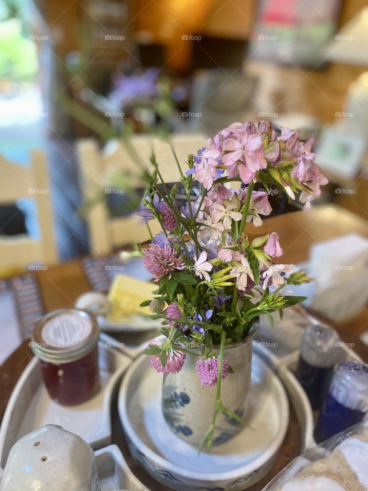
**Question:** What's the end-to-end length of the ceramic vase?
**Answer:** I'd guess 118 mm.

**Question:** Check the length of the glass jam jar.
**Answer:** Maybe 98 mm.

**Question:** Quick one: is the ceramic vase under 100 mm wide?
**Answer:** Yes.

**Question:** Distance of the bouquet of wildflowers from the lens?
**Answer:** It's 432 mm away.

